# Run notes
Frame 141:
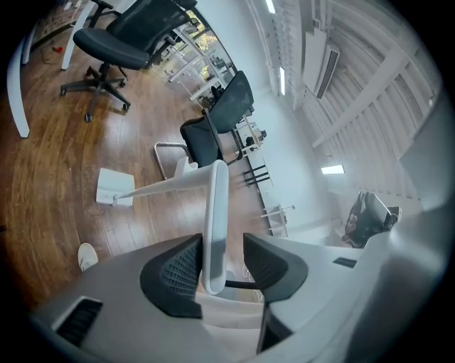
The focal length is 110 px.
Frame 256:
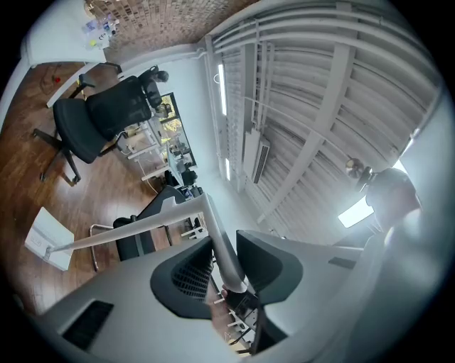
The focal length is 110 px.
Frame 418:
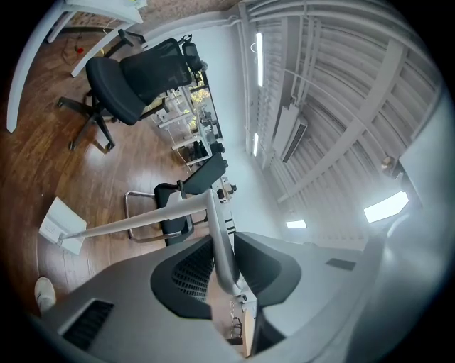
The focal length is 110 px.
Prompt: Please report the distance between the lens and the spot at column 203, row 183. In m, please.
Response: 0.97 m.

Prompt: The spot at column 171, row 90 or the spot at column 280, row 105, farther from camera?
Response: The spot at column 171, row 90.

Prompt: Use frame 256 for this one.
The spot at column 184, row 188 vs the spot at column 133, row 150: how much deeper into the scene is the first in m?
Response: 2.00 m.

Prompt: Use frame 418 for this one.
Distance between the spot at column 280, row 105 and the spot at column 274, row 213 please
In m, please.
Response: 3.82 m.

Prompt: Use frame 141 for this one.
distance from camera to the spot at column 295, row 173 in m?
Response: 3.66 m.

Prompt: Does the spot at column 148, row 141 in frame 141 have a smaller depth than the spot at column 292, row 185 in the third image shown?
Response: Yes.

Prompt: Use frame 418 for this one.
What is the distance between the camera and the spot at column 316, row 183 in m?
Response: 2.19 m.

